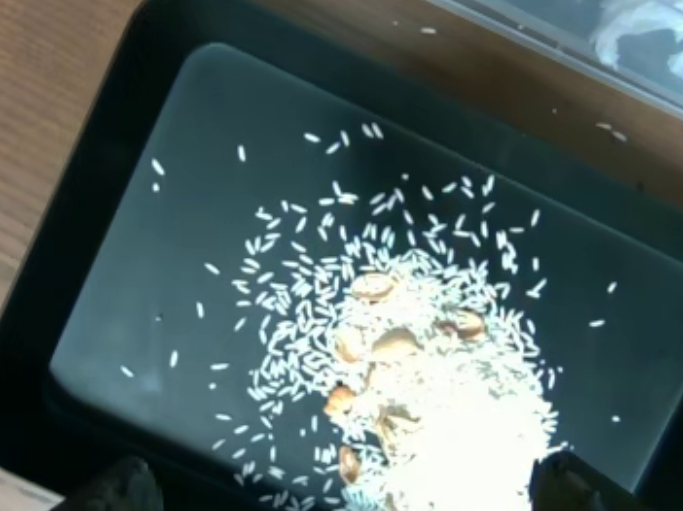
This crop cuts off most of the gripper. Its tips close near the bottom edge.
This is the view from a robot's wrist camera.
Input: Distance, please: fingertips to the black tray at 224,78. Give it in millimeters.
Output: 196
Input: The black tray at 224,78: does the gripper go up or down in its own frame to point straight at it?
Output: up
